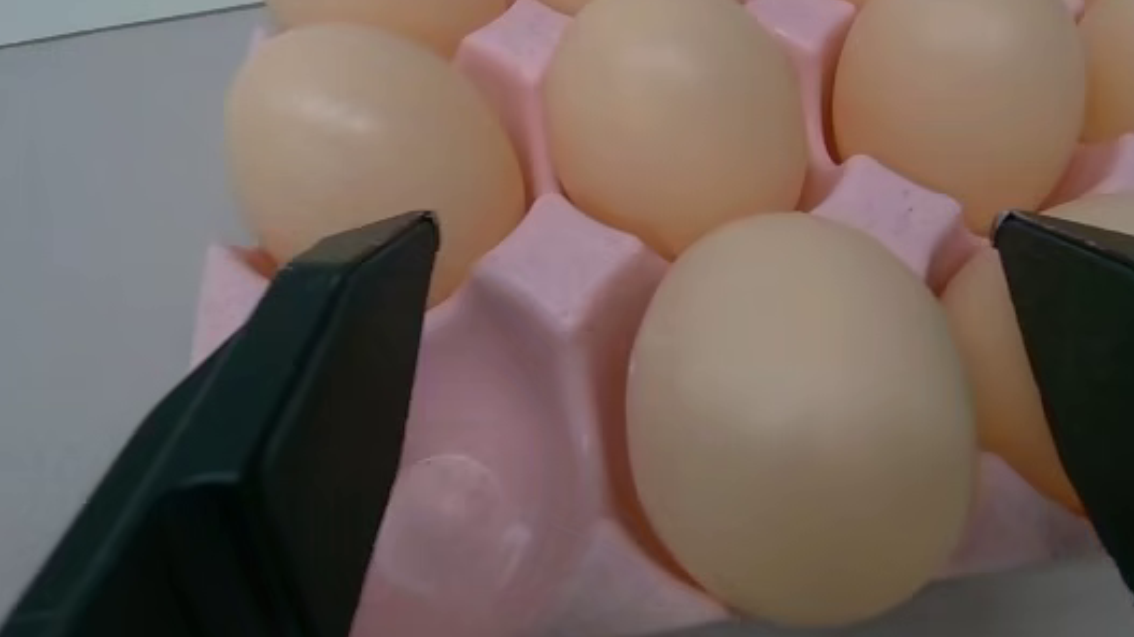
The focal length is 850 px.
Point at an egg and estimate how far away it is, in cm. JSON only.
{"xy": [799, 418], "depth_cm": 8.4}
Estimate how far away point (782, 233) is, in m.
0.101
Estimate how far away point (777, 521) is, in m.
0.083
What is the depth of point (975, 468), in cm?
9.2
